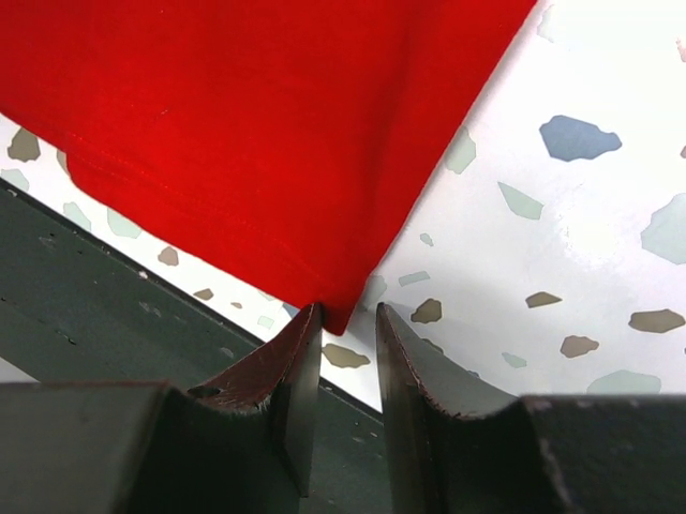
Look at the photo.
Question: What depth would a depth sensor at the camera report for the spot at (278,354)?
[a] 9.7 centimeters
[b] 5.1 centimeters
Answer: [a] 9.7 centimeters

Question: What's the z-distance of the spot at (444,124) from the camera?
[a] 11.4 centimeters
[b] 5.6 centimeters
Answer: [a] 11.4 centimeters

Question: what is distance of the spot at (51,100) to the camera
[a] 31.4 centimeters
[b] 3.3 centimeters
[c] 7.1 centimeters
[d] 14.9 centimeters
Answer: [d] 14.9 centimeters

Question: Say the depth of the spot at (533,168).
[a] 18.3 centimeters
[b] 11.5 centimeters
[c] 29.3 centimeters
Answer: [b] 11.5 centimeters

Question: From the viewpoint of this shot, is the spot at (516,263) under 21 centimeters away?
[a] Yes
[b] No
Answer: [a] Yes

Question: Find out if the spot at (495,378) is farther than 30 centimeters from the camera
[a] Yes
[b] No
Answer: [b] No

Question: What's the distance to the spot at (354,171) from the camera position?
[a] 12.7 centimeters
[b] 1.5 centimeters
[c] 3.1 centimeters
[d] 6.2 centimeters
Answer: [a] 12.7 centimeters

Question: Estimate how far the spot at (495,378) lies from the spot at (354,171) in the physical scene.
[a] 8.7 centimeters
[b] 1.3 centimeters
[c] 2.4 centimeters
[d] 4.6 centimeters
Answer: [a] 8.7 centimeters

